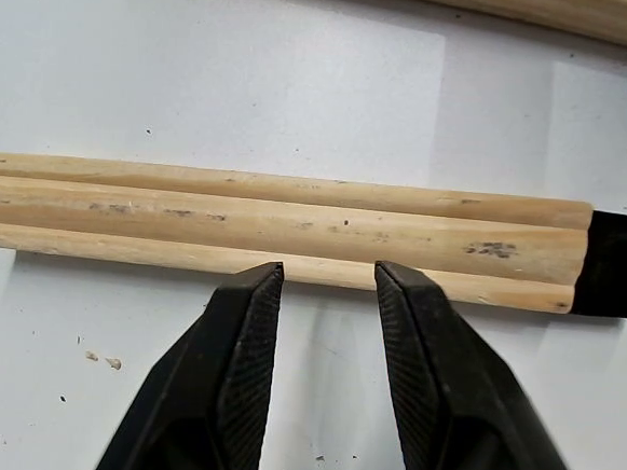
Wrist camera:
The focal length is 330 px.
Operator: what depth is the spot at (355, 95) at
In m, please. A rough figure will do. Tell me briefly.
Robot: It's 0.13 m away.
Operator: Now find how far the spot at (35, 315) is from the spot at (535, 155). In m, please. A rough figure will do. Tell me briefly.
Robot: It comes to 0.20 m.
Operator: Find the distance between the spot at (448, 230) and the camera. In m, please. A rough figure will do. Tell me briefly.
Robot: Looks like 0.11 m.
